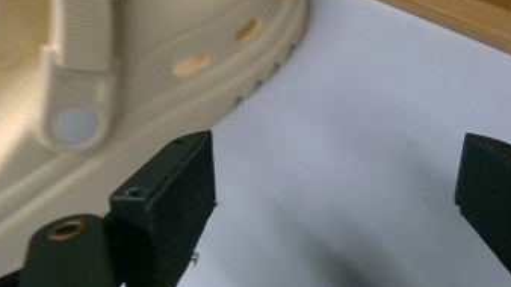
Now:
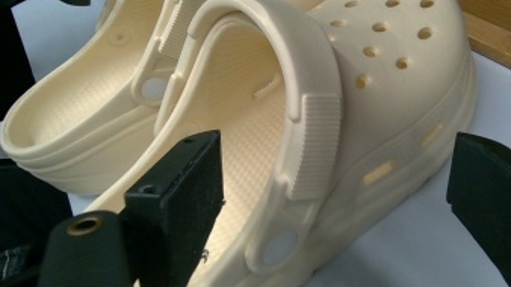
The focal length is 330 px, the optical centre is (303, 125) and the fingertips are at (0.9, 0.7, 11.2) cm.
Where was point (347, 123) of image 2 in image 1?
[129, 5]
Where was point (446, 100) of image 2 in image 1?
out of view
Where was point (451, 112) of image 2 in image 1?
[268, 13]
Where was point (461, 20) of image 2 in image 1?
out of view
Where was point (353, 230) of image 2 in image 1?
[182, 124]
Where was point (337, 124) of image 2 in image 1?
out of view
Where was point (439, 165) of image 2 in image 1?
[265, 67]
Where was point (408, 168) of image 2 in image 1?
[229, 65]
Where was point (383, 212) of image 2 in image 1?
[215, 110]
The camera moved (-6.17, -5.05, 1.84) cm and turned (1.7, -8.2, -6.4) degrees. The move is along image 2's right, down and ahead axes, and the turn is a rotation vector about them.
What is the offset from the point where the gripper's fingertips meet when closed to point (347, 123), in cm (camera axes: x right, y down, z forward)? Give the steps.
Match in image 1: (129, 5)
Lens distortion: small
With the camera's turn undone = (129, 5) rotated by (-1.7, 8.2, 6.4) degrees = (199, 8)
Parallax in x = 199 - 347 = -148 px
Pixels from centre = 199 - 303 = -104 px
Depth = (focal length * move right - pixels from centre * move ahead) / parallax = (330 * (-6.17) - (-104) * 1.84) / (-148) = (-2036.1 - (-191.36)) / (-148) = -1844.74 / (-148) = 12.5 cm
Right of the camera = (x - centre x) * depth / focal length = (347 - 303) * 12.5 / 330 = 1.7 cm
Down from the camera = (y - centre y) * depth / focal length = (123 - 125) * 12.5 / 330 = -0.1 cm
From the fingertips = (right, down, depth) - fingertips = (1.7, -0.1, 12.5) - (0.9, 0.7, 11.2) = (0.8, -0.8, 1.3) cm
Is that point where the fingertips would close? maybe
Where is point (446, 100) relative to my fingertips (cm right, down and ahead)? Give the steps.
Match in image 1: out of view, so can't triangulate
Depth by eye ≈ 15.9 cm
Right of the camera = (x - centre x) * depth / focal length = (446 - 303) * 15.9 / 330 = 6.9 cm
Down from the camera = (y - centre y) * depth / focal length = (100 - 125) * 15.9 / 330 = -1.2 cm
From the fingertips = (right, down, depth) - fingertips = (6.9, -1.2, 15.9) - (0.9, 0.7, 11.2) = (6.0, -1.9, 4.7) cm
Is that point where the fingertips would close? no
